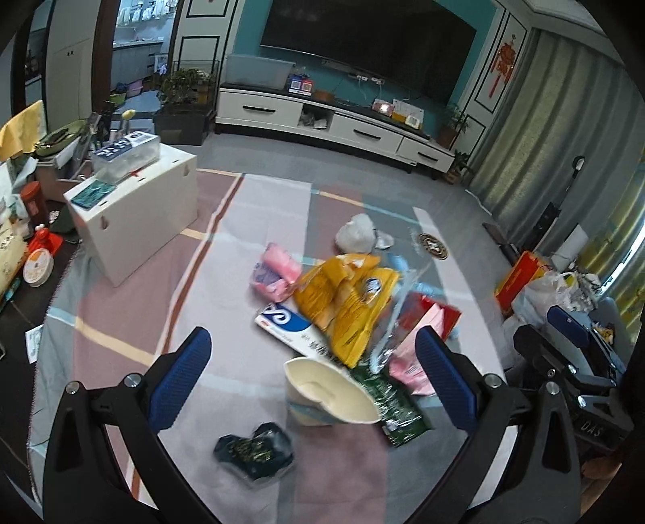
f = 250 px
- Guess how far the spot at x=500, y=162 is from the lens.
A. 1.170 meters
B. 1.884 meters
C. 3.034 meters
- B. 1.884 meters
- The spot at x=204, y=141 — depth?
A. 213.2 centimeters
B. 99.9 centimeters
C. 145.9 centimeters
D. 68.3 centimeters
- C. 145.9 centimeters
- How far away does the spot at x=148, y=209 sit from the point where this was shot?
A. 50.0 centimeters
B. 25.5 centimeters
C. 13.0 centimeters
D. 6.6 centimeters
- B. 25.5 centimeters
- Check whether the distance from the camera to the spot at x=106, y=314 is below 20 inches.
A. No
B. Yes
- B. Yes
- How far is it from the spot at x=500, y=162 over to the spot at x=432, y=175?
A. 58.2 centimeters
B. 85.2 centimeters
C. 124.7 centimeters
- B. 85.2 centimeters
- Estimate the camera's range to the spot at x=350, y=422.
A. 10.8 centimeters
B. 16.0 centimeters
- B. 16.0 centimeters
